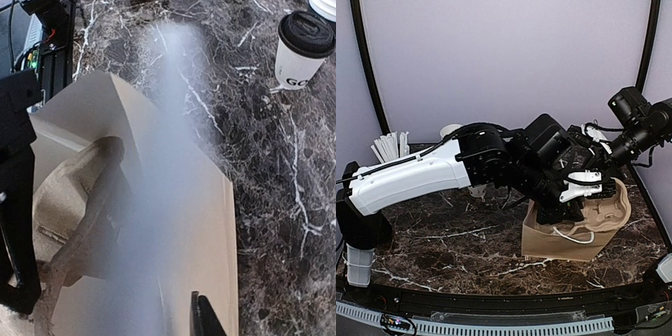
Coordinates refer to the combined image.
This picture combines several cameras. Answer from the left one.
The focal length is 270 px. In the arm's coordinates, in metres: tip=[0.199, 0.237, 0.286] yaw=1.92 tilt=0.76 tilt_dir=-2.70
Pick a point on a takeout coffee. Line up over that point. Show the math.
Takeout coffee: at (302, 47)
Going straight down, the gripper lands at: (194, 268)
Gap right in the image ≈ 0.158 m
Gap up in the image ≈ 0.276 m
Image right, in the arm's axes = (cos(yaw), sin(yaw)) = (cos(1.92), sin(1.92)) = (-0.342, 0.940)
Image up, in the arm's axes = (-sin(yaw), cos(yaw)) = (-0.940, -0.342)
Move = gap right × image right + gap up × image up = 0.158 × (-0.342, 0.940) + 0.276 × (-0.940, -0.342) = (-0.313, 0.054) m
Target = tip + move = (0.199, 0.237) + (-0.313, 0.054) = (-0.114, 0.291) m
Length of the move = √((-0.313)² + 0.054²) = 0.318 m
Already lined up (within 0.02 m)? 0.318 ≥ 0.02, so no
